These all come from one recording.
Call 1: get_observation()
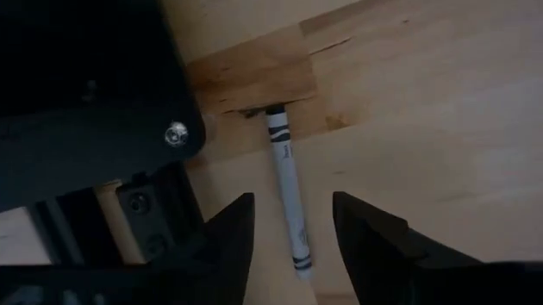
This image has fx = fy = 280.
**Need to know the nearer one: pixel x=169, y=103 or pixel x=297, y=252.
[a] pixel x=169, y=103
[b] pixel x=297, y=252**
[a]

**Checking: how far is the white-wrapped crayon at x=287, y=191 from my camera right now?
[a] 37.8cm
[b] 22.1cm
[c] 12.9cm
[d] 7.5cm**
[c]

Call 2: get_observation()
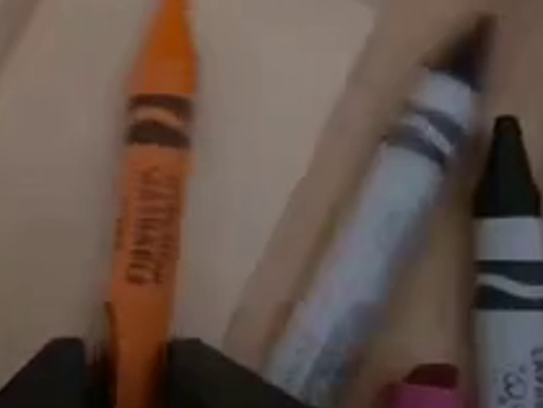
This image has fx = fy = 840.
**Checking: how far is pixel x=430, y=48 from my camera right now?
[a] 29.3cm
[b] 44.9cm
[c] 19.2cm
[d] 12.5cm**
[d]

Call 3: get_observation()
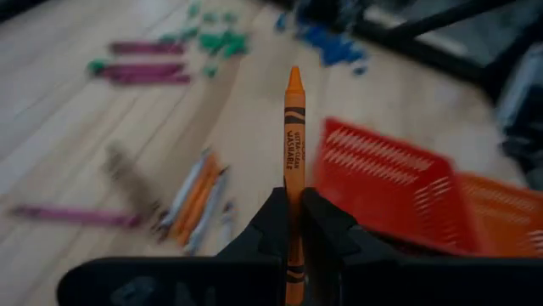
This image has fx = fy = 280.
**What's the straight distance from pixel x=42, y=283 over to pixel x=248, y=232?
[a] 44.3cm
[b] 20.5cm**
[b]

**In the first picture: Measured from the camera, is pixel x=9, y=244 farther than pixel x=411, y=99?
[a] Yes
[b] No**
[a]

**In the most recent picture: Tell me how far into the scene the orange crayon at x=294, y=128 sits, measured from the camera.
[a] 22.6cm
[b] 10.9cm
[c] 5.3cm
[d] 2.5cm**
[b]

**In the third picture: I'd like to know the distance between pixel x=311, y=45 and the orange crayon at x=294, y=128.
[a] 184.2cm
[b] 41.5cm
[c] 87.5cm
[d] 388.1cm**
[b]

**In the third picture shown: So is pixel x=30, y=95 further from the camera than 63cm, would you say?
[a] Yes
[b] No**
[b]

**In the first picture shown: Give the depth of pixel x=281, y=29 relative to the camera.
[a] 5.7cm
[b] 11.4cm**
[b]

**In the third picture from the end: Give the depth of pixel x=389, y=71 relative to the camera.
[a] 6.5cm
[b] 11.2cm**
[b]

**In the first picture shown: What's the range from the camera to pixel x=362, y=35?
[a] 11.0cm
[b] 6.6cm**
[a]

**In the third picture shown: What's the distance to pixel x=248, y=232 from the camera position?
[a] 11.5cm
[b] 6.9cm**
[b]

